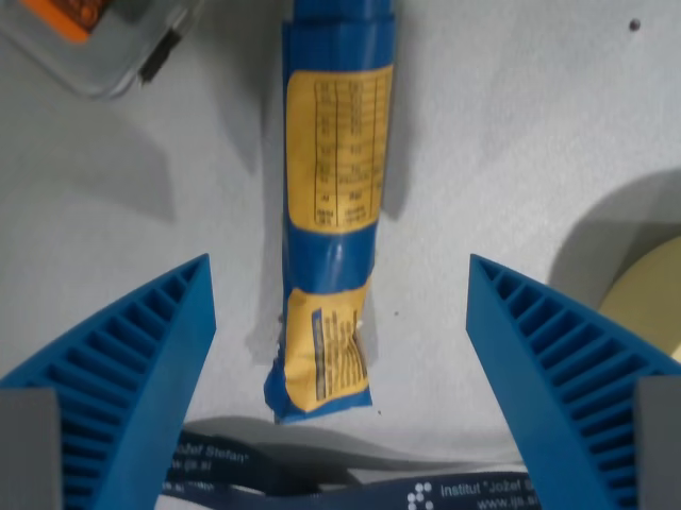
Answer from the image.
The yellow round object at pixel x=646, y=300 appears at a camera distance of 22.8cm.
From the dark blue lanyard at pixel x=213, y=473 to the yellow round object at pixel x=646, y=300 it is 18.0cm.
